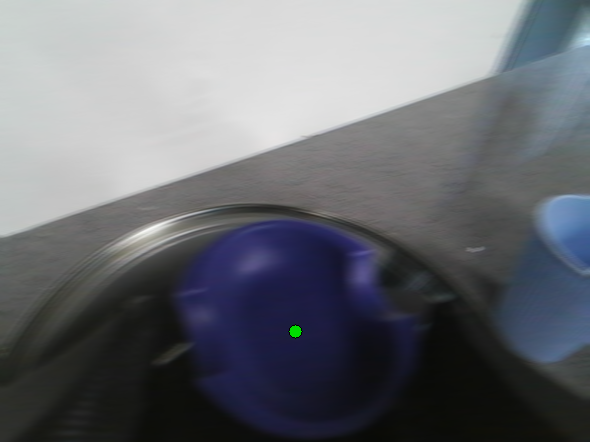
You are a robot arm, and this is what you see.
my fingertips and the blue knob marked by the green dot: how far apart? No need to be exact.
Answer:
I estimate 5 mm.
